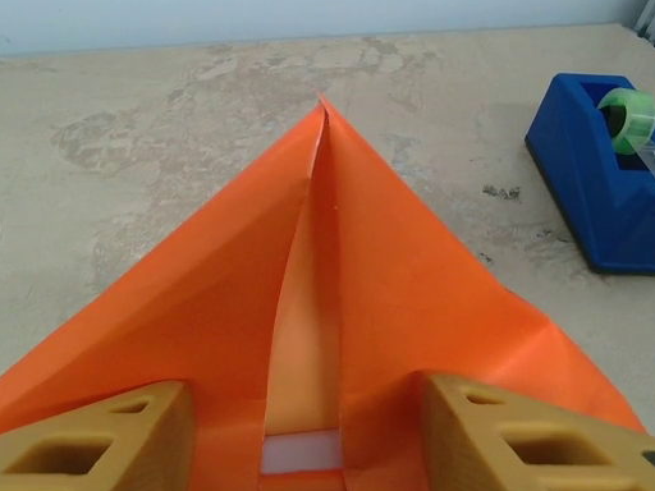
Prompt: When packing items in order from the camera's right side to its left side, would the gripper be packed after the blue tape dispenser?
Options: no | yes
Response: yes

Prompt: Should someone push the blue tape dispenser leftward, as the camera sees it, to bring it within the gripper's reach?
Options: no | yes
Response: yes

